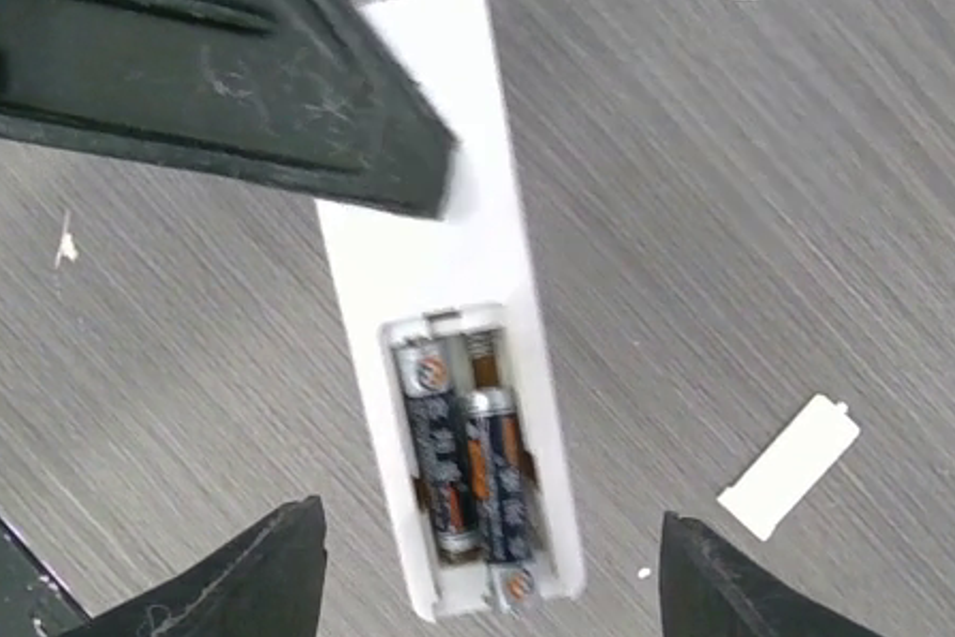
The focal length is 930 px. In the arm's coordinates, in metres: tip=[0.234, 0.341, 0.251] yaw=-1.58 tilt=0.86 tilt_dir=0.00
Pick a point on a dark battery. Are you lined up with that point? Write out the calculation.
Dark battery: at (430, 396)
Spot straight below the gripper: (493, 511)
Gap right in the picture ≈ -0.011 m
Gap up in the picture ≈ 0.022 m
Picture right, in the arm's axes = (cos(yaw), sin(yaw)) = (cos(-1.58), sin(-1.58)) = (-0.009, -1.000)
Picture up, in the arm's axes = (-sin(yaw), cos(yaw)) = (1.000, -0.009)
Move = gap right · picture right + gap up · picture up = -0.011 · (-0.009, -1.000) + 0.022 · (1.000, -0.009) = (0.022, 0.011) m
New position = tip + move = (0.234, 0.341) + (0.022, 0.011) = (0.256, 0.352) m
Length of the move = √(0.022² + 0.011²) = 0.025 m
Lined up (within 0.02 m)? 0.025 ≥ 0.02, so no
